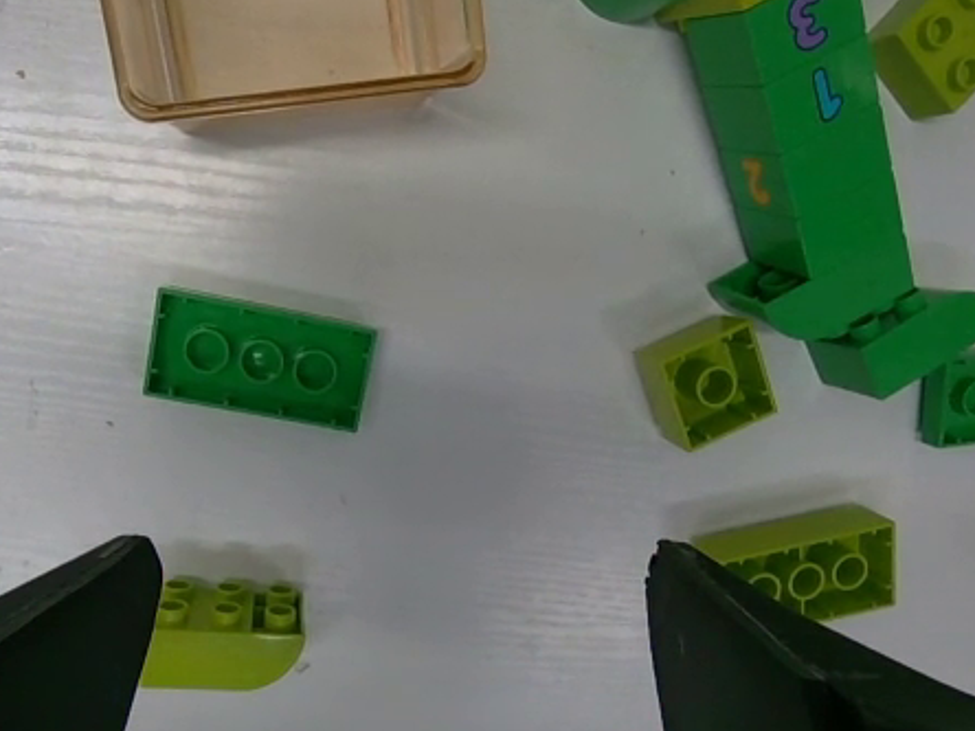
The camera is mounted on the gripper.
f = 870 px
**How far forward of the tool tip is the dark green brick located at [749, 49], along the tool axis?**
approximately 141 millimetres

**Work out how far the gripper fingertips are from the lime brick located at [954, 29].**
approximately 237 millimetres

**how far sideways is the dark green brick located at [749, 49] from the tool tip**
right 90 millimetres

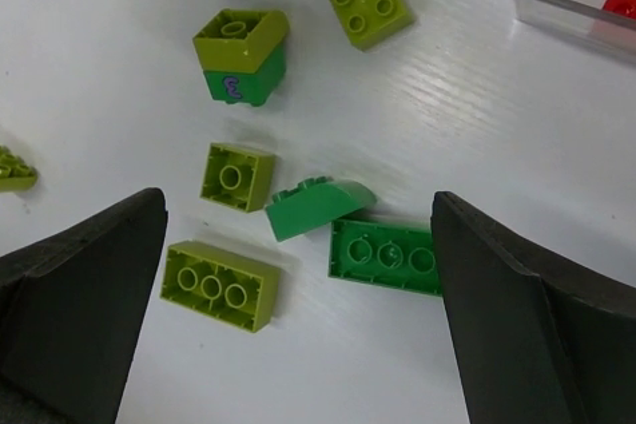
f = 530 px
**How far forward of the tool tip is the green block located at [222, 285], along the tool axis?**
approximately 40 millimetres

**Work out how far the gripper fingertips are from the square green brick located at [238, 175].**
approximately 152 millimetres

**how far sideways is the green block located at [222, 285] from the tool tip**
left 46 millimetres

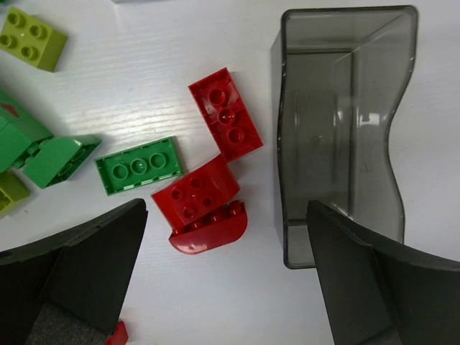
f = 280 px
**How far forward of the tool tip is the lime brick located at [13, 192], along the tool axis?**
approximately 46 millimetres

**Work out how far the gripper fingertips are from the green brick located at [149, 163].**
approximately 106 millimetres

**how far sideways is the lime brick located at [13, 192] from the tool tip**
left 171 millimetres

